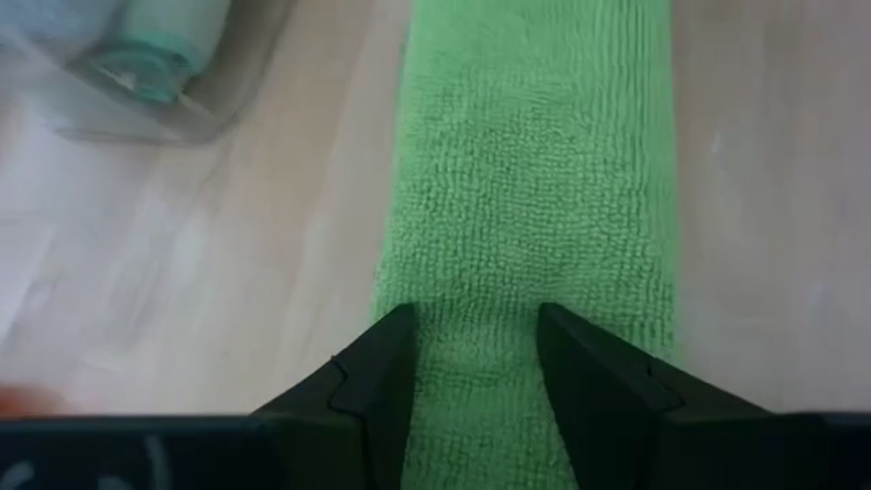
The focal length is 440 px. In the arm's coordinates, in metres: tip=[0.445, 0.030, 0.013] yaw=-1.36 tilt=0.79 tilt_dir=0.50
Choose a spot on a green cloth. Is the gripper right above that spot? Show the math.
Green cloth: pixel (531, 223)
Where the gripper would land: (482, 327)
Error right in the picture ~ 0.015 m
Error up in the picture ~ 0.026 m
Picture right, in the arm's axes = (cos(yaw), sin(yaw)) = (cos(-1.36), sin(-1.36)) = (0.209, -0.978)
Picture up, in the arm's axes = (-sin(yaw), cos(yaw)) = (0.978, 0.209)
Move = error right * picture right + error up * picture up = 0.015 * (0.209, -0.978) + 0.026 * (0.978, 0.209) = (0.029, -0.009) m
Goal = tip + move = (0.445, 0.030) + (0.029, -0.009) = (0.474, 0.021) m
Distance to move = sqrt(0.029**2 + (-0.009)**2) = 0.030 m
Lined up (within 0.02 m)? 0.030 >= 0.02, so no
